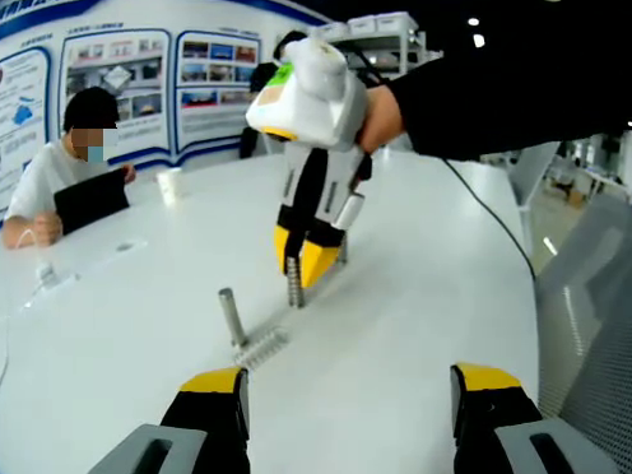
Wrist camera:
Question: Relative to the surface at column 370, row 298, how far back does the surface at column 395, row 222 sit? A rough figure will do.
Answer: 20 cm

Question: depth from camera for the surface at column 389, row 404
A rough figure will do.
Answer: 16 cm

Question: Please compute the straight-line distance between the surface at column 395, row 222 and the surface at column 438, row 199. A rough figure will do.
Answer: 23 cm

Question: quick check: the surface at column 447, row 229 or the surface at column 219, row 140 closer to cam?
Answer: the surface at column 447, row 229

Question: Work out how far the surface at column 447, row 229 is from the surface at column 389, row 404. A rough figure will do.
Answer: 36 cm

